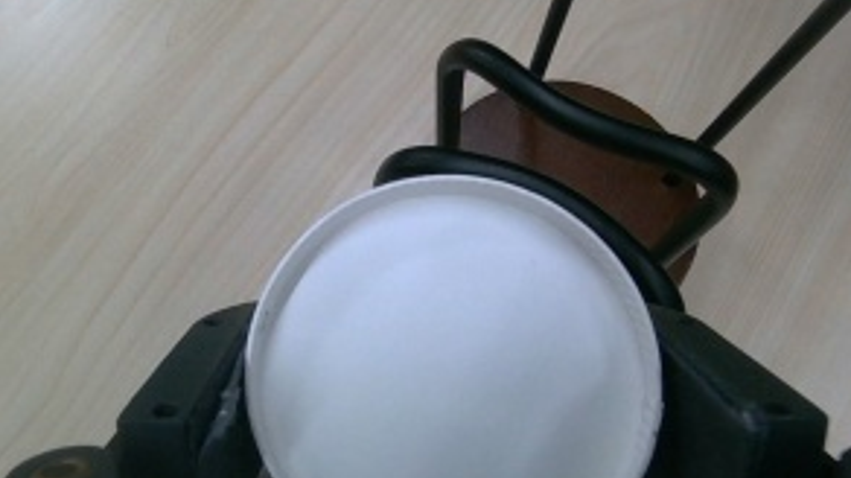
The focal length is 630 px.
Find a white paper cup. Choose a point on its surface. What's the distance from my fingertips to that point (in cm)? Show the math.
Where the fingertips would meet: pixel (436, 348), depth ≈ 11.4 cm
White paper cup: pixel (453, 359), depth ≈ 8.2 cm
Forward = object depth - fingertip depth = 8.2 - 11.4 = -3.2 cm
Right of the fingertips ≈ 0.0 cm
Down from the fingertips ≈ -0.1 cm
Straight-line distance = √(forward² + right² + down²) = √((-3.2)² + 0.0² + (-0.1)²) = 3.2 cm
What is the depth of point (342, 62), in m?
0.274
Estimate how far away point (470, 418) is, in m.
0.081
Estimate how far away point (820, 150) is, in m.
0.256
